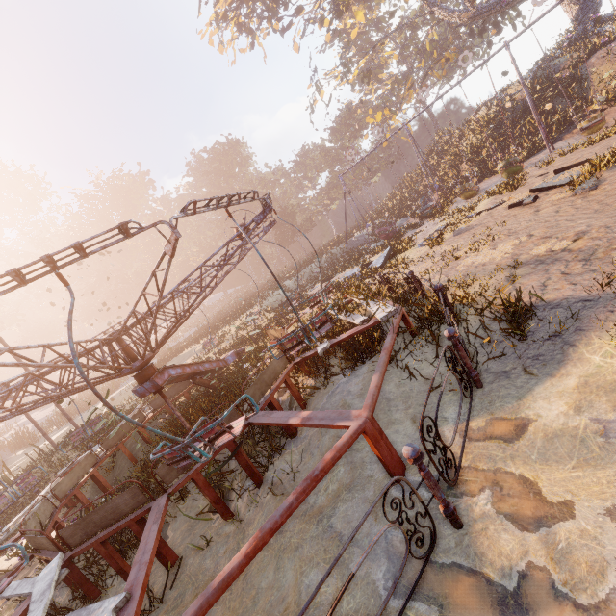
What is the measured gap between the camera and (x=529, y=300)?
5.07m

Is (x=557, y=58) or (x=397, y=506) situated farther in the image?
(x=557, y=58)

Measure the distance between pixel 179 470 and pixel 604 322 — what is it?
6.32m

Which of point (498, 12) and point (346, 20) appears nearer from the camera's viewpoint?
point (498, 12)

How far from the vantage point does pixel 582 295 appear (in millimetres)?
4395

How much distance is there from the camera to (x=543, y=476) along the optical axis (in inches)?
114

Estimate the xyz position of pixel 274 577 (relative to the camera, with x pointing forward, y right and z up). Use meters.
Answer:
(3.63, -0.39, -3.17)

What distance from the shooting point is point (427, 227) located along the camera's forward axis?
736 inches

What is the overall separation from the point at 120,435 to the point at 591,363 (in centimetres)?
1156

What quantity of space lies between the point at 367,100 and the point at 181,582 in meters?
62.1

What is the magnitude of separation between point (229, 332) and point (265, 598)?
17.8 meters

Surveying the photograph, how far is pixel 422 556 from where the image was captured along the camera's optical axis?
8.63 ft

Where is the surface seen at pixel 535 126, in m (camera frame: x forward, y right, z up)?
(20.67, 15.28, 12.18)

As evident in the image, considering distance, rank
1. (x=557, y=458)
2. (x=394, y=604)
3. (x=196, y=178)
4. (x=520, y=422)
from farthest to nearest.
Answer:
(x=196, y=178), (x=520, y=422), (x=557, y=458), (x=394, y=604)

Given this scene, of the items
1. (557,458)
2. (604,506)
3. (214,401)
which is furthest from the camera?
(214,401)

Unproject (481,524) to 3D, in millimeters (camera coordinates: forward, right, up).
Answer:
(2811, 1585, -1972)

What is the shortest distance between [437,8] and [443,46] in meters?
21.9

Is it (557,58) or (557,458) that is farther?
(557,58)

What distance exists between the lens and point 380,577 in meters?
2.92

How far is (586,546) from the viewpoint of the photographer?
90.7 inches

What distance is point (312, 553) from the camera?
3.54m

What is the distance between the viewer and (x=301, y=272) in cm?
2945

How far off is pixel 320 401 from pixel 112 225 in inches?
2757
